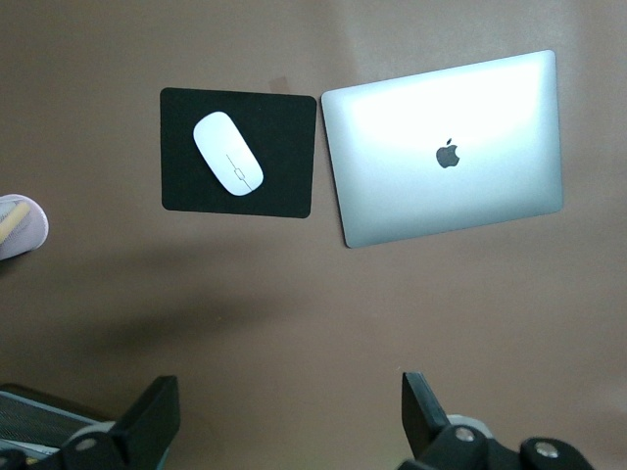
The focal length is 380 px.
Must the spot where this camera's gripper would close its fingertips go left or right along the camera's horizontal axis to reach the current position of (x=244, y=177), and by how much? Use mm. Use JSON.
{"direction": "left", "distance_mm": 84}

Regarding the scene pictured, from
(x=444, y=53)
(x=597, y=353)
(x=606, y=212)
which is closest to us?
(x=444, y=53)

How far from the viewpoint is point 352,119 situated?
19.46 inches

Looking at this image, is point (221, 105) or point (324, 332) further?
point (324, 332)

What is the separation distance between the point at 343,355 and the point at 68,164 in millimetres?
474

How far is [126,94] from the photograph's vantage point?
49.4 cm

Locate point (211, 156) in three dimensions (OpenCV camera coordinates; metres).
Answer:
(-0.135, -0.107, 0.486)

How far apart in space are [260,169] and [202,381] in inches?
13.22

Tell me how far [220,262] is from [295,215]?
12.7 cm

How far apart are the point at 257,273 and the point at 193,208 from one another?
0.127 metres

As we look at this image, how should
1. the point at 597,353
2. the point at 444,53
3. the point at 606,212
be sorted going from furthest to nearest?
the point at 597,353 > the point at 606,212 > the point at 444,53

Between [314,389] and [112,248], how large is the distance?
0.364m

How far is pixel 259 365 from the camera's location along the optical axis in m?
0.575

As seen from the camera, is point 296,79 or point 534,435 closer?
point 296,79

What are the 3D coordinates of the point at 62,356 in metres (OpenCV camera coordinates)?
(-0.388, 0.180, 0.574)

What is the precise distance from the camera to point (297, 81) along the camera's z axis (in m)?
0.490

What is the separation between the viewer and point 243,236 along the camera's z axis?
0.533 meters

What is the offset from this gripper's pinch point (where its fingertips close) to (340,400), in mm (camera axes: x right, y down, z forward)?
(47, 189, 422)

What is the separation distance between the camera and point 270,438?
1.969 feet

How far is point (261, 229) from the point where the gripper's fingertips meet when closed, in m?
0.380

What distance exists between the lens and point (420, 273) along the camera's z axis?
54.3 centimetres

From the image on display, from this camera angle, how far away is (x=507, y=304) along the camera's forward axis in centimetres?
55.2

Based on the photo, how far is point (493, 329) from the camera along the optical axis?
56.1cm

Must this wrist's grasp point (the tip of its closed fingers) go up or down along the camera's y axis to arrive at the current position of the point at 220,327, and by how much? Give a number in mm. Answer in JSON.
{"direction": "down", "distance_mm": 69}

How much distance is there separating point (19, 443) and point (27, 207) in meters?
0.349

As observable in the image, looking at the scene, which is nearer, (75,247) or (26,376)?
(75,247)

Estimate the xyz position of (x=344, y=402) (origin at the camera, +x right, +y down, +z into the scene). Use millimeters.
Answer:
(43, 254, 587)
